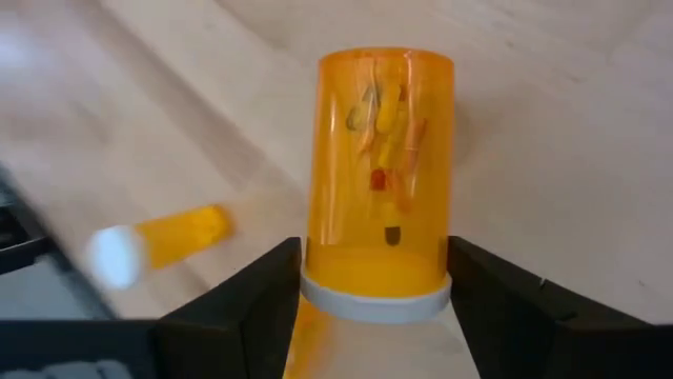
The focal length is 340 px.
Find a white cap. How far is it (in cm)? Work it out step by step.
Pixel: (116, 252)
Opposite edges: (110, 227), (125, 287)
Apparent size = sqrt((125 - 110)^2 + (287 - 227)^2) = 62 px
Actual size ≈ 2.6 cm
Depth = focal length * actual size / apparent size = 340 * 2.6 / 62 = 14.3 cm
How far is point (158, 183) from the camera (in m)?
0.212
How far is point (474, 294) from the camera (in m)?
0.084
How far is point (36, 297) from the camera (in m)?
0.309
